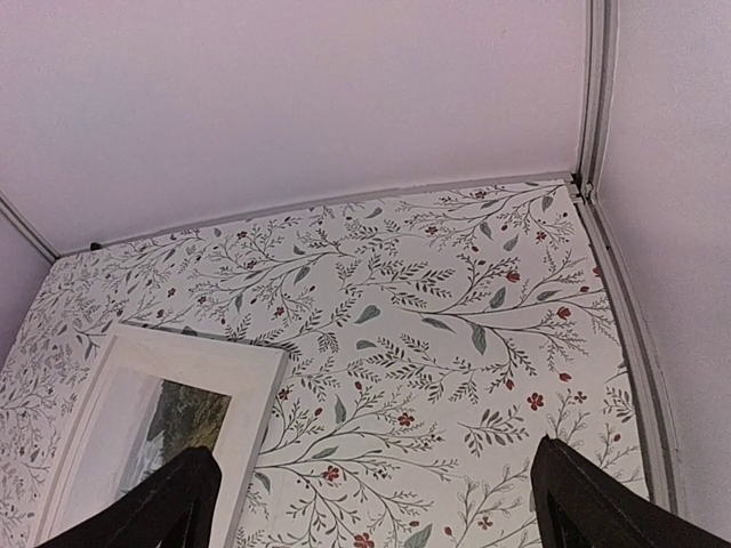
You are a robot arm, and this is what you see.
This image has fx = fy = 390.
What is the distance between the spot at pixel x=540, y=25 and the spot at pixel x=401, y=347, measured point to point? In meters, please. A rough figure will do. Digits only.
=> 0.41
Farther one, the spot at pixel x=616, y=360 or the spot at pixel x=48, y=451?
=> spot at pixel x=48, y=451
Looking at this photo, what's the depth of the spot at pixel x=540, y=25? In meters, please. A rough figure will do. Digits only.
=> 0.37
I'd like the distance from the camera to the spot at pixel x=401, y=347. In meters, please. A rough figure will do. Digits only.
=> 0.41
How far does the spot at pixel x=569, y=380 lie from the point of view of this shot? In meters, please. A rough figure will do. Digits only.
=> 0.34
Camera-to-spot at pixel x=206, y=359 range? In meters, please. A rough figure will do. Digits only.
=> 0.46
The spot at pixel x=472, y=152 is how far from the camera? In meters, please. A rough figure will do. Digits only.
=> 0.52
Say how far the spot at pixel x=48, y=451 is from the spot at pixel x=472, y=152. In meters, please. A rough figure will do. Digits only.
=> 0.80
